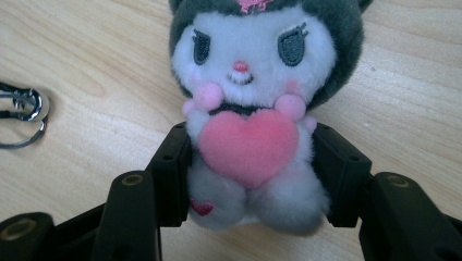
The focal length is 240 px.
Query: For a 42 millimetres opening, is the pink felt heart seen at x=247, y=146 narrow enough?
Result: Yep
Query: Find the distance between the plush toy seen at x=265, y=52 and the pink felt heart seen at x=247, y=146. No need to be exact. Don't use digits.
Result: Twenty-nine millimetres
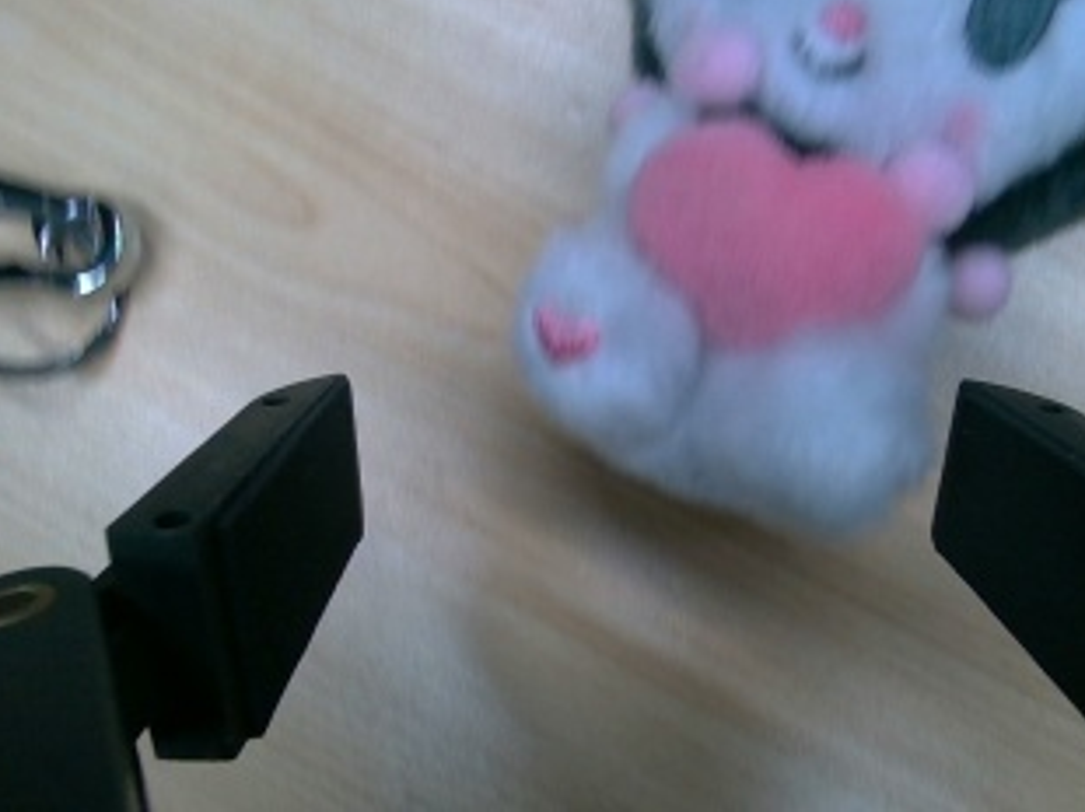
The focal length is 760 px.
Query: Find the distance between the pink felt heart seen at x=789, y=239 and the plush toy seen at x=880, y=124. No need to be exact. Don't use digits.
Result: Twenty millimetres
